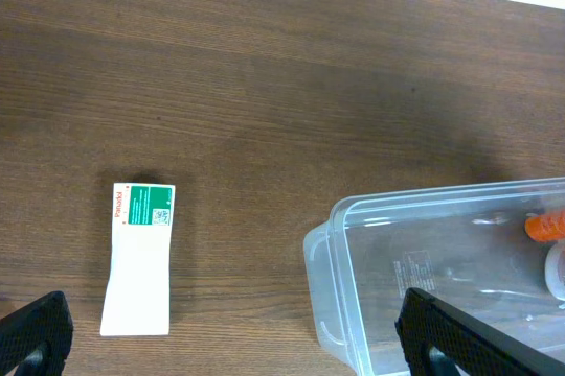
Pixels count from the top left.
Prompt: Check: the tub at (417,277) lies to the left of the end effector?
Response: Nope.

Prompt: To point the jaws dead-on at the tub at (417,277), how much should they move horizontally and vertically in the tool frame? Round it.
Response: Right 7 inches, down 6 inches.

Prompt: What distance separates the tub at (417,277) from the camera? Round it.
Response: About 13 inches.

